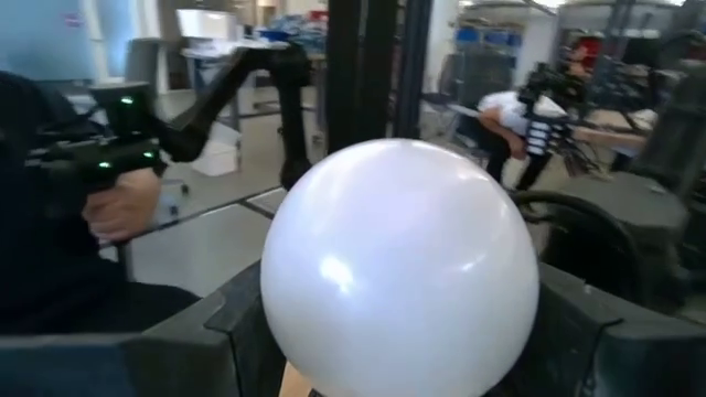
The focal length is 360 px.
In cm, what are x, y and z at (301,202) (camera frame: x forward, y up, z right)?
(7.7, -0.1, -1.1)

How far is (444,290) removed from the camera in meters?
0.066

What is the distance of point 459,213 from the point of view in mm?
71

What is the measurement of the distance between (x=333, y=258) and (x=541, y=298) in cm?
4.7

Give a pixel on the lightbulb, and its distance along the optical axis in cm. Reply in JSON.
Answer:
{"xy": [399, 265], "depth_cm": 6.6}

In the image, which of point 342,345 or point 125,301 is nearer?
point 342,345

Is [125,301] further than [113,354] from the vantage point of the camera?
Yes

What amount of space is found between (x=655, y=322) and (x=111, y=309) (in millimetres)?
554

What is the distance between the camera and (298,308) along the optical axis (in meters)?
0.070

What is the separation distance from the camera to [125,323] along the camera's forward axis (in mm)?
447

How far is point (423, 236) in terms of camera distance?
6.8cm

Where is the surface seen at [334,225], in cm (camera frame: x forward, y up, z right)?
(7.0, -0.5, -0.3)

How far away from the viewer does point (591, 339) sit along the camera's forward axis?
0.210 ft

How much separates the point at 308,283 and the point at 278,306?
0.033 ft

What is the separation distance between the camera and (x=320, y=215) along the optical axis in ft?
0.237

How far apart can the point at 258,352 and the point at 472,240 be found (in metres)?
0.056

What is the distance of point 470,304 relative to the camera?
0.066 metres

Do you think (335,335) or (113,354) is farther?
(335,335)
